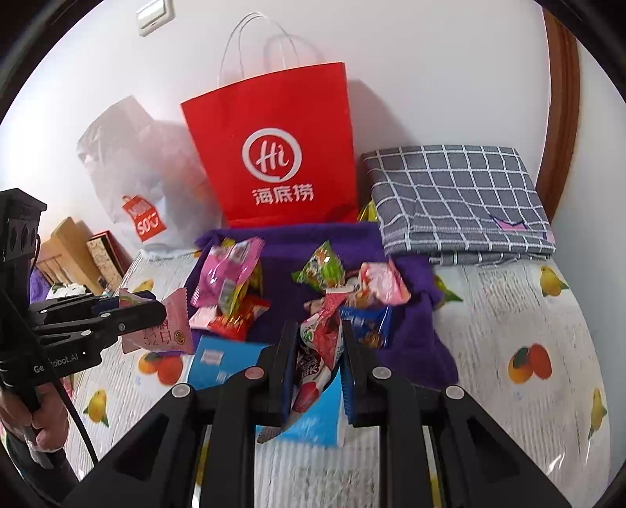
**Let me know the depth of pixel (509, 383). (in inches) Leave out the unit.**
7.3

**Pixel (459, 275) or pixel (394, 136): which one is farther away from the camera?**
pixel (394, 136)

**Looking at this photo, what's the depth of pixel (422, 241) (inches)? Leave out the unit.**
11.2

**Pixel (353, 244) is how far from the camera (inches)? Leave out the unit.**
14.4

